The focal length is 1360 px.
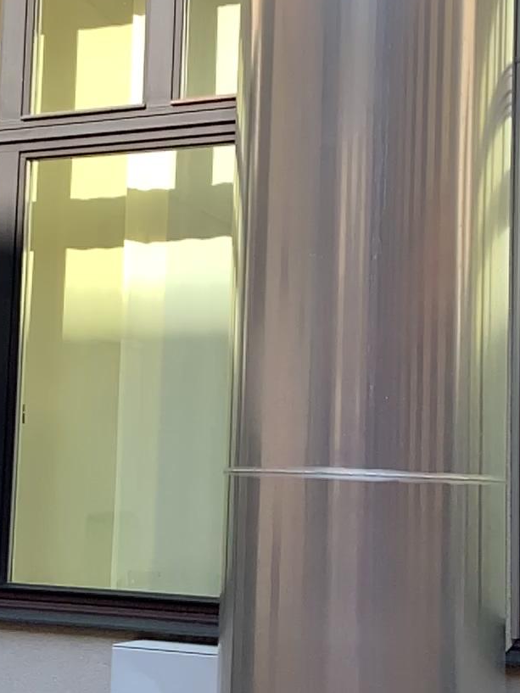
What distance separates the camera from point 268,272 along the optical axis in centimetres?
363

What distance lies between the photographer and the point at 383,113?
3.62 m

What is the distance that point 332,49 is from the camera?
3651mm

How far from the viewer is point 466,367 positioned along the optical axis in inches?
143

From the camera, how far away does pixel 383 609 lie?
3.49 meters

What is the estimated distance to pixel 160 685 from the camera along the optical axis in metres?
4.31

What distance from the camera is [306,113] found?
11.9 ft

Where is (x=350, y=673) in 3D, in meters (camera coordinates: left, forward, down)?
(-0.23, 3.47, 0.83)

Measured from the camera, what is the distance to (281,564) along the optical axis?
3552mm

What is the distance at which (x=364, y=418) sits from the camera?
3539 millimetres

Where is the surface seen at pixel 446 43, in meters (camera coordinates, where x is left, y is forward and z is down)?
(-0.49, 3.62, -0.80)
